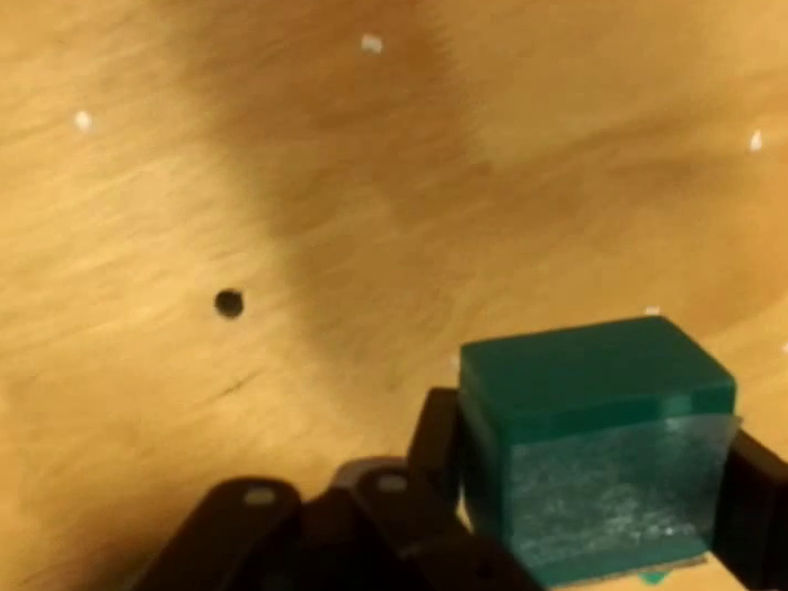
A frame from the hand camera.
how wide would u say the green block at (601, 456) is
Approximately 4.4 cm.
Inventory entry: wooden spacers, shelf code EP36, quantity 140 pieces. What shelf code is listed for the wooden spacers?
EP36
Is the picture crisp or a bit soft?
A bit soft and blurry.
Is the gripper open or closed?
It looks closed around a green block, with a black finger on either side.
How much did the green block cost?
Can't tell from the photo.
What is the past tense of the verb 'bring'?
Brought
